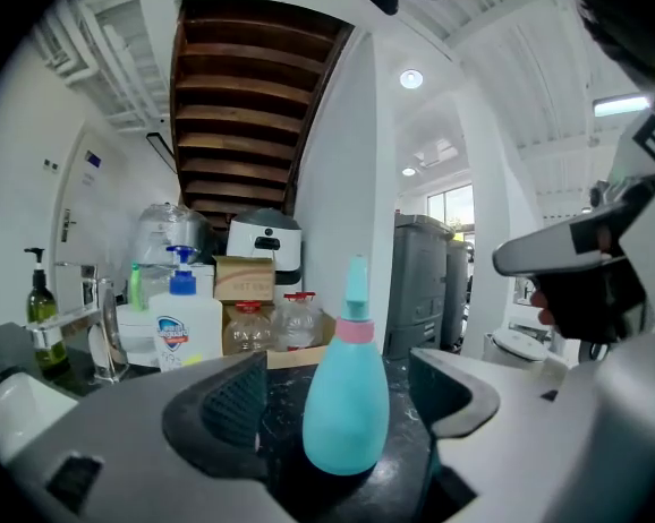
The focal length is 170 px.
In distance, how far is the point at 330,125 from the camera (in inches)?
46.21

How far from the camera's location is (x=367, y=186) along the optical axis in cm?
63.9

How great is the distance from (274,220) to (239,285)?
0.51 m

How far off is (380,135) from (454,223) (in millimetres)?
6889

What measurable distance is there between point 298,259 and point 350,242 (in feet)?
1.96

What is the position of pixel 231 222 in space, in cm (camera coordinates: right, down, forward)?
(-66.2, -27.3, 110.4)

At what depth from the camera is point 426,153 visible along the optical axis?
509.9cm

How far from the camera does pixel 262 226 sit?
1079 millimetres

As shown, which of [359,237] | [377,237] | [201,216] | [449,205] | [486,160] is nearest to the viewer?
[377,237]

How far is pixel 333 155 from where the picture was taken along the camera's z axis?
1.03 metres

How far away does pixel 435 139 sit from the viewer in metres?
4.39

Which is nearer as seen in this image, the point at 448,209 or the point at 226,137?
the point at 226,137

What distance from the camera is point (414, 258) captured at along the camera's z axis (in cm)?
81.5

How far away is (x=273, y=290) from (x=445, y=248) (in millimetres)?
1090

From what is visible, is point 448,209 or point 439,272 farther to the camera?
point 448,209

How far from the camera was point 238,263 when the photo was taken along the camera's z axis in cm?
85.9

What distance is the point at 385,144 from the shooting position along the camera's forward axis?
59.6 centimetres

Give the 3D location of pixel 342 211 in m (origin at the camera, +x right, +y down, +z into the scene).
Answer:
(0.074, -0.254, 0.837)

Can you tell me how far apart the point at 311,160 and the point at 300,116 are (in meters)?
0.45

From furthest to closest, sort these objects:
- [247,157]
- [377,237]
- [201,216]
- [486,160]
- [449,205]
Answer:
[449,205] > [247,157] > [201,216] > [486,160] > [377,237]

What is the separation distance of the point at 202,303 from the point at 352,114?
1119 mm

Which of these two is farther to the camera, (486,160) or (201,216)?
(201,216)

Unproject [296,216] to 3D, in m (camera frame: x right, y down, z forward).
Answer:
(-0.393, -0.563, 2.114)
